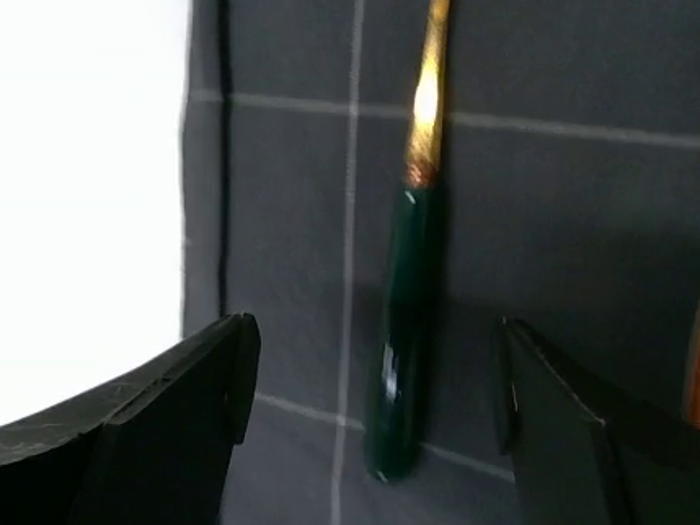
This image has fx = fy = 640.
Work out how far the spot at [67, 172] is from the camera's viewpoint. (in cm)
It's 23.1 cm away.
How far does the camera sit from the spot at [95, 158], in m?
Maybe 0.223 m.
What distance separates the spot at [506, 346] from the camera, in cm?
I'd say 13.9 cm.
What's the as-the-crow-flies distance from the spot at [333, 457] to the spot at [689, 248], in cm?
About 11.2 cm apart.
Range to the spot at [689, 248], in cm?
That's 12.7 cm.
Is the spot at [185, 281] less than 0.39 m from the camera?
Yes
